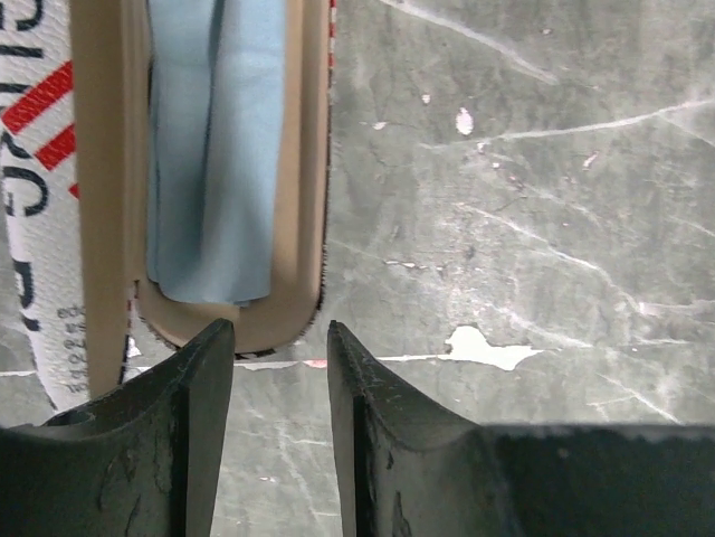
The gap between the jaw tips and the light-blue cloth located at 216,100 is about 7.3 centimeters.
